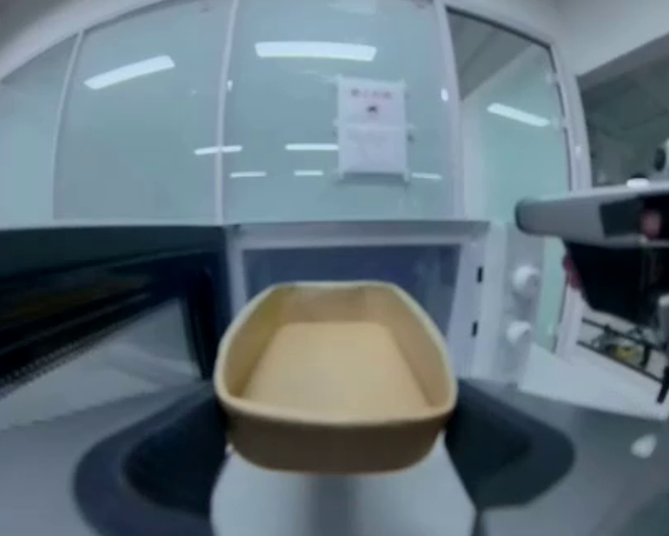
Point x=363, y=67 to point x=553, y=312, how far, in meters? Tell me briefly.
The estimated distance from point x=553, y=312 to point x=363, y=67 is 1.823 metres.
So how far away from us is point x=378, y=485 in this picture, in meters? Answer in a sentence.
Seen from the camera, point x=378, y=485 lies at a depth of 0.190 metres.
Give an estimate of the distance between point x=323, y=165 and point x=401, y=45. Use meters. Answer in a sentence.
A straight line from point x=323, y=165 to point x=401, y=45 would be 0.751 metres long.
Find the distance between point x=553, y=312 and the camera. Use meters. Tell me briefly.
Point x=553, y=312 appears at a camera distance of 1.339 metres.
Let me check the distance from point x=378, y=485 to point x=445, y=44. Use meters. Tell me briefly.
The distance of point x=378, y=485 from point x=445, y=44 is about 1.633 metres.
camera to point x=445, y=44 distance pls
Use meters. Tell me briefly.
Along the camera's viewing axis, point x=445, y=44 is 0.957 metres out.
Checking: how far is point x=345, y=148 from my camera right now, in meters? Tell me briefly.
The camera's distance to point x=345, y=148 comes out to 1.006 metres.
